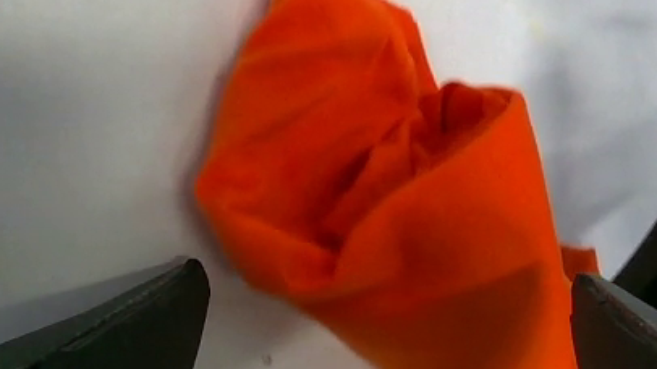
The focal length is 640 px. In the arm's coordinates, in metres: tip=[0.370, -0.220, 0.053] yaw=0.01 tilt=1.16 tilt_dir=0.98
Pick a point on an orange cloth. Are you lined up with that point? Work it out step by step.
Orange cloth: pixel (373, 195)
Where the gripper would land if it went straight down: (386, 283)
Gap right in the picture ≈ 0.006 m, after correcting for the viewing angle (in raw pixels, the point is left of the landing spot)
Gap up in the picture ≈ 0.021 m
Picture right, in the arm's axes = (cos(yaw), sin(yaw)) = (cos(0.01), sin(0.01)) = (1.000, 0.010)
Picture up, in the arm's axes = (-sin(yaw), cos(yaw)) = (-0.010, 1.000)
Move = gap right × picture right + gap up × picture up = 0.006 × (1.000, 0.010) + 0.021 × (-0.010, 1.000) = (0.006, 0.021) m
New position = tip + move = (0.370, -0.220) + (0.006, 0.021) = (0.376, -0.199) m
Length of the move = √(0.006² + 0.021²) = 0.022 m
Lined up (within 0.02 m)? 0.022 ≥ 0.02, so no
